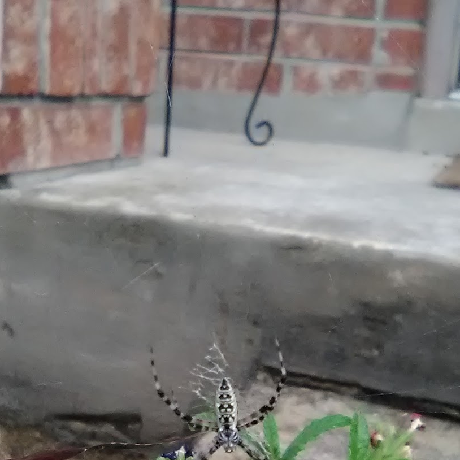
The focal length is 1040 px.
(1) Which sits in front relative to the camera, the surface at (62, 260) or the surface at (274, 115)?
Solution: The surface at (62, 260)
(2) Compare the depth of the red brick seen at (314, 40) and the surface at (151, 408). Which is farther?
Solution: The red brick seen at (314, 40)
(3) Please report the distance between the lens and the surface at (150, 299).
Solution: About 97.2 centimetres
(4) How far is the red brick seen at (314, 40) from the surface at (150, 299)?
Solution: About 78.8 centimetres
